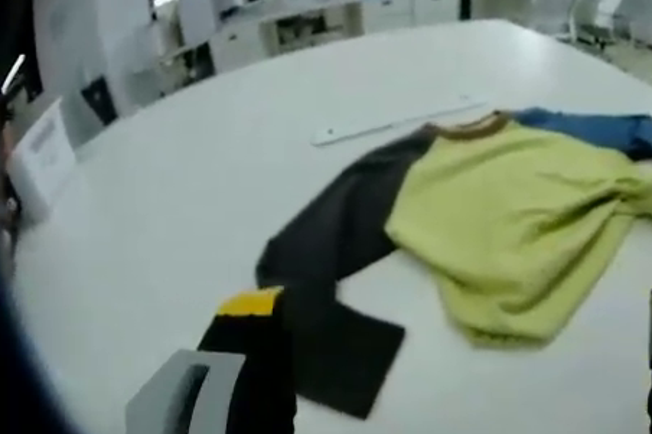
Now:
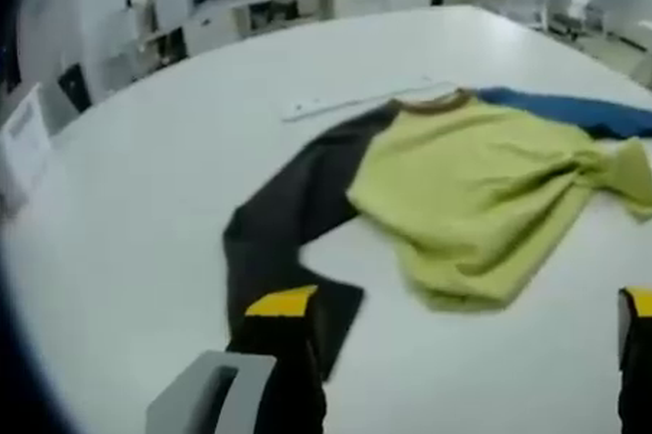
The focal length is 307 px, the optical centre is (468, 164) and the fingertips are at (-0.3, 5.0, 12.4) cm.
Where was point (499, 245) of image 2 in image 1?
[542, 281]
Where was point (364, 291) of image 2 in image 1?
[405, 330]
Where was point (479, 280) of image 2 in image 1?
[521, 318]
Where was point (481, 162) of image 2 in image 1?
[521, 191]
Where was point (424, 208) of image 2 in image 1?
[465, 241]
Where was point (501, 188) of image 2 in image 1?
[542, 219]
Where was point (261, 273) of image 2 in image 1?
[298, 309]
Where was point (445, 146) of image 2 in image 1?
[483, 174]
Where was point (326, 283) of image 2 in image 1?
[367, 321]
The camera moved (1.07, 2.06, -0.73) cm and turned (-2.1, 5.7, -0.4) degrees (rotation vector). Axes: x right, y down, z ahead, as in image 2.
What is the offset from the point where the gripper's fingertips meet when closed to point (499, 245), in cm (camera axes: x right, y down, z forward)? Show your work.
Match in image 1: (542, 281)
Lens distortion: too large to triangulate
Depth by eye ≈ 24.9 cm
Right of the camera ≈ 2.6 cm
Down from the camera ≈ 6.8 cm
From the fingertips = (right, down, depth) - fingertips = (2.6, 6.8, 24.9) - (-0.3, 5.0, 12.4) = (2.9, 1.8, 12.5) cm
Between the fingers? no
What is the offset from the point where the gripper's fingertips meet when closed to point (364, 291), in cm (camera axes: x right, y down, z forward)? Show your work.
Match in image 1: (405, 330)
Lens distortion: too large to triangulate
Depth by eye ≈ 21.8 cm
Right of the camera ≈ -8.3 cm
Down from the camera ≈ 10.1 cm
From the fingertips = (right, down, depth) - fingertips = (-8.3, 10.1, 21.8) - (-0.3, 5.0, 12.4) = (-8.0, 5.1, 9.4) cm
Between the fingers? no
